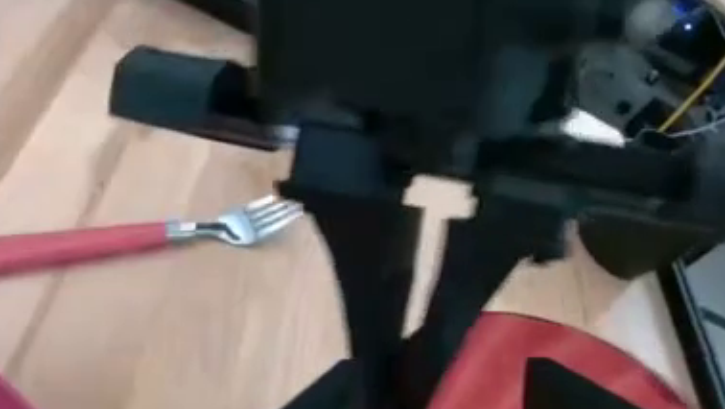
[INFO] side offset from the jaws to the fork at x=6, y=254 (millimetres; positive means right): -185
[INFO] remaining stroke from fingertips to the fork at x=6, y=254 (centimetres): 18
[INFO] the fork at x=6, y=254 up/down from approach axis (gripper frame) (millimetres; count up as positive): -34
